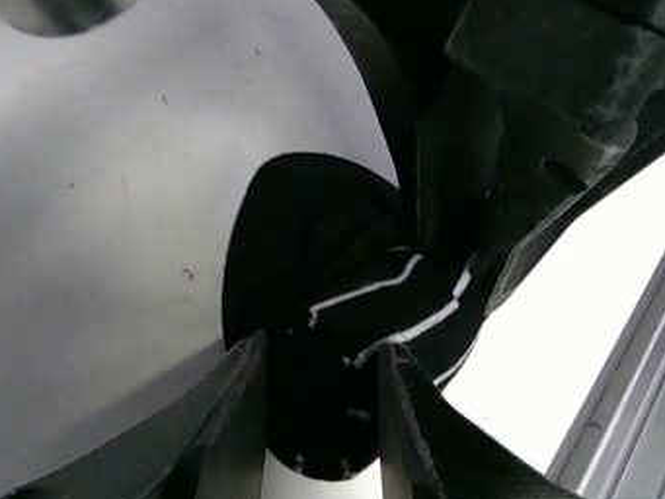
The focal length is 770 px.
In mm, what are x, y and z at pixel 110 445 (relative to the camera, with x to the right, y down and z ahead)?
(-27, 24, 92)

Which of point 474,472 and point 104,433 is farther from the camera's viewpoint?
point 104,433

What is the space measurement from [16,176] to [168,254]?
33 mm

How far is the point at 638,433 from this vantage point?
0.280 meters

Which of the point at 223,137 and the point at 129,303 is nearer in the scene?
the point at 129,303

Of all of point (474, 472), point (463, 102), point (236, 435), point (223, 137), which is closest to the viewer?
point (474, 472)

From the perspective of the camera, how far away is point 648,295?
11.95 inches

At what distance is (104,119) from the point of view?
0.148 meters

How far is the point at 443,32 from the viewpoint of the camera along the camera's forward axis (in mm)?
116

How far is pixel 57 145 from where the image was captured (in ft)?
0.464

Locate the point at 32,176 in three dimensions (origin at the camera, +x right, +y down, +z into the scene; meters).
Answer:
(-0.054, -0.013, 0.137)

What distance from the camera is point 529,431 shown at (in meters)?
0.234

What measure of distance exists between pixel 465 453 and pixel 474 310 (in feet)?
0.275

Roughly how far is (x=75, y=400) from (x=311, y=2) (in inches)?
4.37

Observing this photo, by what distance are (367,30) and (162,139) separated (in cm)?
5.6

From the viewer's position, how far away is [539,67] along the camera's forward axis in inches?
3.13

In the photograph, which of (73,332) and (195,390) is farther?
(73,332)

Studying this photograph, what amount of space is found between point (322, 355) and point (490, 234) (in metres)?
0.041

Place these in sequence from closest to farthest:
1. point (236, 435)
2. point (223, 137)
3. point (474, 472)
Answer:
point (474, 472), point (236, 435), point (223, 137)

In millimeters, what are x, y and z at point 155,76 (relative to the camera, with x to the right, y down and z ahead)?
(-36, -35, 157)

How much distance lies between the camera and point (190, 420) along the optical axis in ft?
0.327

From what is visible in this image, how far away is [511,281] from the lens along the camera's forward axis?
0.171 m

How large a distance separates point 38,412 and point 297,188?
0.075 metres
